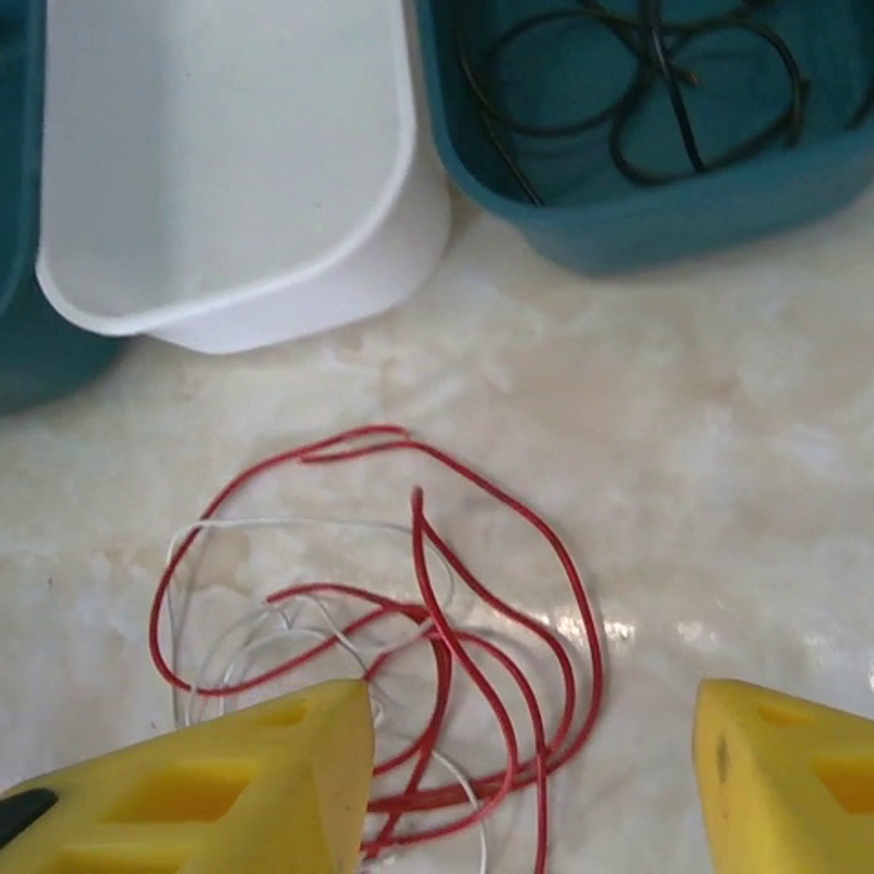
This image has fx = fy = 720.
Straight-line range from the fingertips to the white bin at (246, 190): 0.316m.
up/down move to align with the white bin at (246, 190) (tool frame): Up by 0.035m.
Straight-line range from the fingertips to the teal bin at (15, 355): 0.291m.
